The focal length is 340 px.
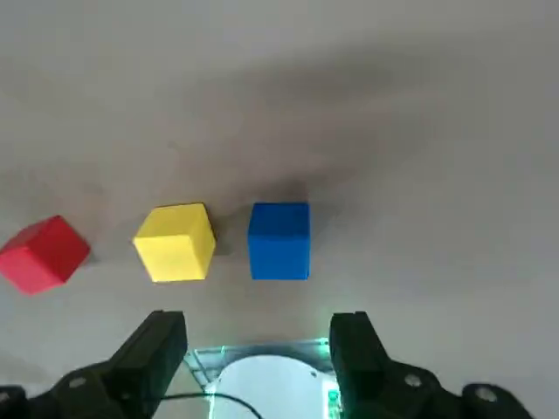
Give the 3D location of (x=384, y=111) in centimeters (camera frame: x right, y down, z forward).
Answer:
(7.6, -7.5, 24.9)

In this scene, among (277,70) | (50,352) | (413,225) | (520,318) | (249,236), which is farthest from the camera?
(50,352)

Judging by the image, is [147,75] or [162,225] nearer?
[147,75]

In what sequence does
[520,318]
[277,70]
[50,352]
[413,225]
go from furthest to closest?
[50,352] → [520,318] → [413,225] → [277,70]

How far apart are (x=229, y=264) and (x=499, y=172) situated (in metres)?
0.256

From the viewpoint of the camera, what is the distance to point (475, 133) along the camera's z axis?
0.255m

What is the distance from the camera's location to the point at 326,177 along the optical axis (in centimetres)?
28.3

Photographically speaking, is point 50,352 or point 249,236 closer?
point 249,236

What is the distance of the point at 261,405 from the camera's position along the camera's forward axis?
1.246ft

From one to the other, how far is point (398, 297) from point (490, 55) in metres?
0.238

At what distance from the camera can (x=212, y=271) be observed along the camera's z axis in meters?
0.350

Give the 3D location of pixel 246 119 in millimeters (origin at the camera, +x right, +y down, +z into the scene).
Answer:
(-27, -72, 258)

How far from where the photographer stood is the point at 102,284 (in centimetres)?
37.0

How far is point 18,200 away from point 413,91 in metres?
0.355

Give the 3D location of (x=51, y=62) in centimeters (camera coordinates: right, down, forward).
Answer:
(-16.6, -10.9, 24.1)

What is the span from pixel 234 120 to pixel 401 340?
31.8cm

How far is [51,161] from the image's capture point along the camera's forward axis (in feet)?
0.942

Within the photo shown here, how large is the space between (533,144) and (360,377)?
25.3 centimetres

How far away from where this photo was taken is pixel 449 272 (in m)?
0.336

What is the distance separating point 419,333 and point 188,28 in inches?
15.13

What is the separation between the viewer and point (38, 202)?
31.1cm

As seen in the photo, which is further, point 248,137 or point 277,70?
point 248,137

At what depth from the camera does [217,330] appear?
0.406m
